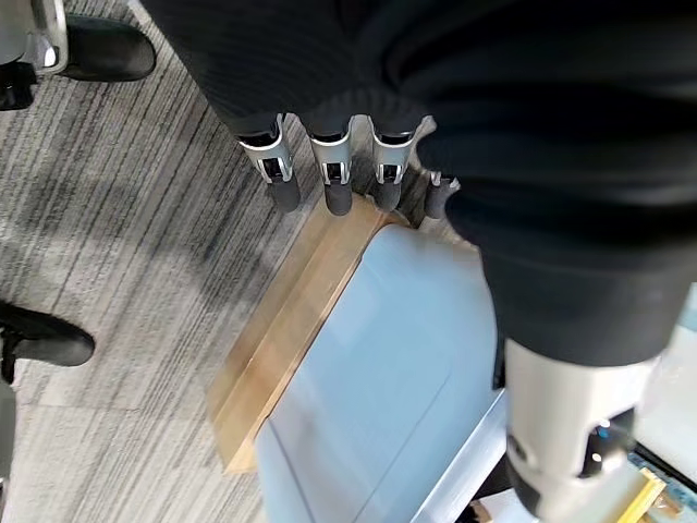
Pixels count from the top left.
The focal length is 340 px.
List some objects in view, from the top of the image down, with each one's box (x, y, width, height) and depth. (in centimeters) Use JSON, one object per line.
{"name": "wooden block", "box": [207, 195, 196, 278], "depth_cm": 60.2}
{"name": "light blue plastic bin", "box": [256, 226, 240, 297], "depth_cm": 39.6}

